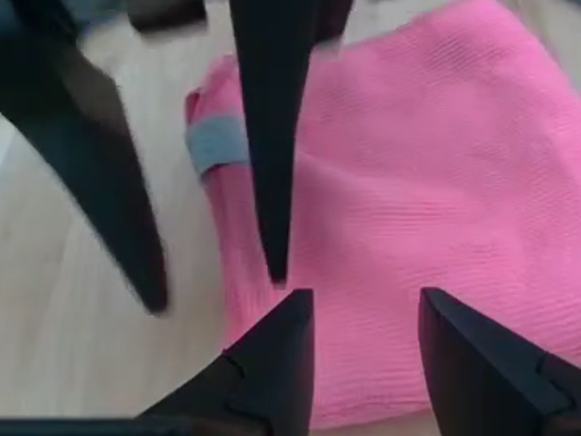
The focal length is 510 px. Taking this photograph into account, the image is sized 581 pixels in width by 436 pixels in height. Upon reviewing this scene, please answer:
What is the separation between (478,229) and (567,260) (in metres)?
0.029

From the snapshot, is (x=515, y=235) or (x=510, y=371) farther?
(x=515, y=235)

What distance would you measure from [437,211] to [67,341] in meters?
0.139

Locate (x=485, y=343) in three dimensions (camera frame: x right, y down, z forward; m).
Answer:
(0.030, 0.019, 0.076)

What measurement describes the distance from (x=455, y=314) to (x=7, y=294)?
183mm

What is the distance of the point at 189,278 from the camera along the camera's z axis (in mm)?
191

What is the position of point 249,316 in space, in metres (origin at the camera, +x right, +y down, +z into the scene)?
(-0.012, 0.029, 0.154)

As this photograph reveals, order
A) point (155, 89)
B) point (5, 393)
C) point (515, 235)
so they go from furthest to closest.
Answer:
point (155, 89) > point (5, 393) > point (515, 235)

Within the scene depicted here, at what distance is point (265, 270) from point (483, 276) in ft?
0.222

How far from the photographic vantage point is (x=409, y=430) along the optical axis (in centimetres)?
14.4

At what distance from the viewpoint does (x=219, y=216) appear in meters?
0.171

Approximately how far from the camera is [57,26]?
135 mm

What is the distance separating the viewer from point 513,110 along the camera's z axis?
7.27 inches

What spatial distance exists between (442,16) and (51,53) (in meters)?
0.157

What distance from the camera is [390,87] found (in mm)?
210

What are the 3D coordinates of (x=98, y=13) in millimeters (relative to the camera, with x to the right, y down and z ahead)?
(-51, -54, 140)

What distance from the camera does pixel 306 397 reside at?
0.287 feet

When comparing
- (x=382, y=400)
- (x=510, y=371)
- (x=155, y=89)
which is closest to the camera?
(x=510, y=371)

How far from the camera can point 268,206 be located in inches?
5.07

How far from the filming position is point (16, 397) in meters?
0.180

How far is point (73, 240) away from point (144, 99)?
81 millimetres

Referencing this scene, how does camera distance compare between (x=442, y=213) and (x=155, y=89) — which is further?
(x=155, y=89)

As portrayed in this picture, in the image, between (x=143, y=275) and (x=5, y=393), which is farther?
(x=5, y=393)
